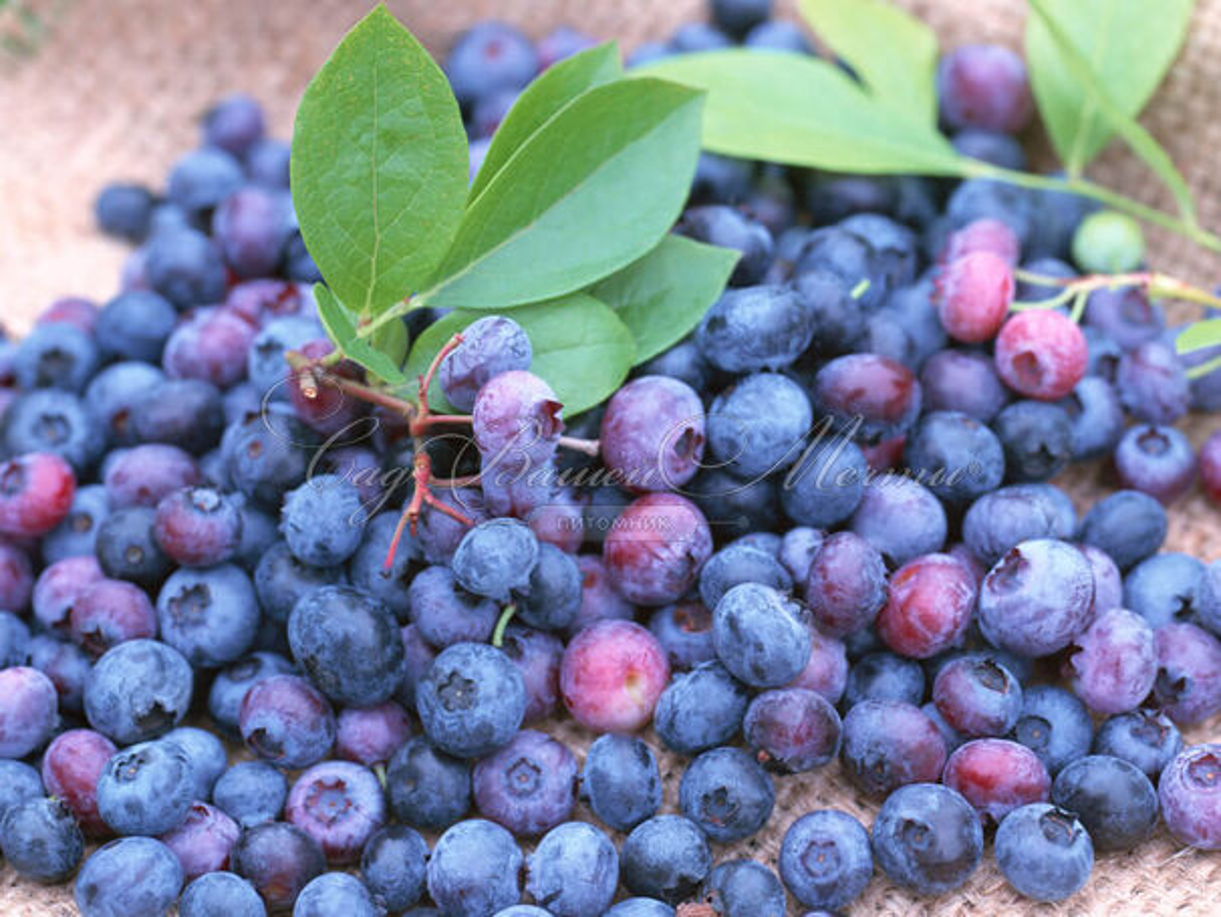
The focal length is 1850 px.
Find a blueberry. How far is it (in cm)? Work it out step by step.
Pixel: (347, 645)
Endpoints: (305, 597), (389, 696)
Apparent size = √((389 − 305)² + (696 − 597)²) = 130 px
Physical size ≈ 1.4 cm
Depth = focal length × physical size / apparent size = 1850 × 1.4 / 130 = 19.9 cm
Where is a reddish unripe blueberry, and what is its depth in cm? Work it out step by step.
Pixel: (653, 434)
Endpoints: (641, 490), (663, 375)
Apparent size = √((663 − 641)² + (490 − 375)²) = 117 px
Physical size ≈ 1.4 cm
Depth = focal length × physical size / apparent size = 1850 × 1.4 / 117 = 22.1 cm
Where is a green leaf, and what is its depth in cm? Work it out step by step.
Pixel: (802, 115)
Endpoints: (633, 71), (964, 164)
Apparent size = √((964 − 633)² + (164 − 71)²) = 344 px
Physical size ≈ 4.9 cm
Depth = focal length × physical size / apparent size = 1850 × 4.9 / 344 = 26.4 cm
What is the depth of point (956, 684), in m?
0.211
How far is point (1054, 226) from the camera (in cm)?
26.5
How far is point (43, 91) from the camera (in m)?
0.298
